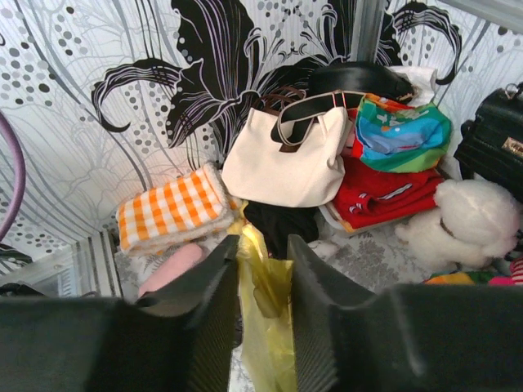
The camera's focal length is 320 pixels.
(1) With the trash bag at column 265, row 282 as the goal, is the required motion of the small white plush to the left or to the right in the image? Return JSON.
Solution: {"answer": "left"}
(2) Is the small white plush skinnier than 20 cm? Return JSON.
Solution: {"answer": true}
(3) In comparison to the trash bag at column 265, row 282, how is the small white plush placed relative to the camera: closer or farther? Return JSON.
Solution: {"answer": "farther"}
